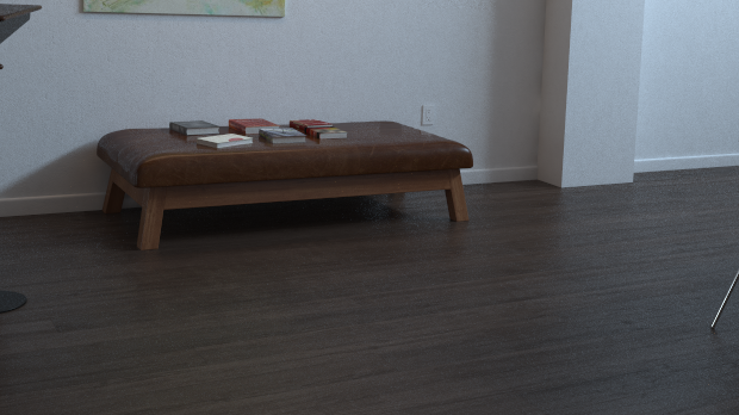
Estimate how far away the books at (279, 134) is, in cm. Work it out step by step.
Opposite edges: (258, 135), (305, 135)
Physical size ≈ 24.4 cm
Size in pixels = 305 − 258 = 47 px
Focal length ≈ 1060 px
Depth = focal length × physical size / size in pixels = 1060 × 24.4 / 47 = 550.3 cm
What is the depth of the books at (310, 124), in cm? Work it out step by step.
Opposite edges: (290, 127), (332, 124)
Physical size ≈ 23.6 cm
Size in pixels = √((332 − 290)² + (127 − 124)²) = 42 px
Depth = focal length × physical size / size in pixels = 1060 × 23.6 / 42 = 595.6 cm
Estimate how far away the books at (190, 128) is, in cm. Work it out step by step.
Opposite edges: (169, 129), (218, 127)
Physical size ≈ 26.3 cm
Size in pixels = √((218 − 169)² + (129 − 127)²) = 49 px
Depth = focal length × physical size / size in pixels = 1060 × 26.3 / 49 = 568.9 cm
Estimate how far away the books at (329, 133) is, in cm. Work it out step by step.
Opposite edges: (307, 135), (347, 133)
Physical size ≈ 21.7 cm
Size in pixels = √((347 − 307)² + (135 − 133)²) = 40 px
Depth = focal length × physical size / size in pixels = 1060 × 21.7 / 40 = 575.0 cm
